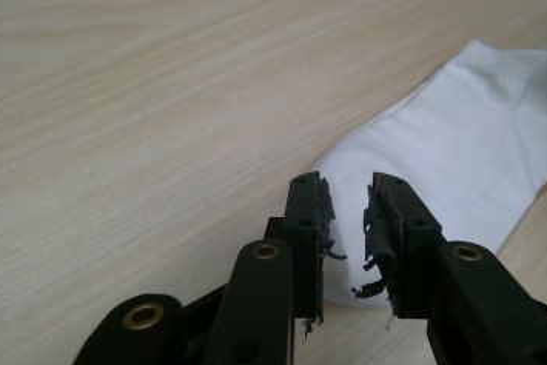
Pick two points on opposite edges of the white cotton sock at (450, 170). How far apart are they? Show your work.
True span ≈ 8.9 cm
Opposite edges: (399, 102), (504, 241)
Span in pixels = √((504 − 399)² + (241 − 102)²) = 174 px
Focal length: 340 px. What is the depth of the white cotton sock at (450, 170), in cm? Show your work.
Depth = focal length × true span / span in pixels = 340 × 8.9 / 174 = 17.4 cm
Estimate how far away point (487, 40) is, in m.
0.23
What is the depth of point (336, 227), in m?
0.12
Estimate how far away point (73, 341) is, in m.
0.11
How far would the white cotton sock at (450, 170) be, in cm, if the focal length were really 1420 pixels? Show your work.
Depth = focal length × true span / span in pixels = 1420 × 8.9 / 174 = 72.6 cm
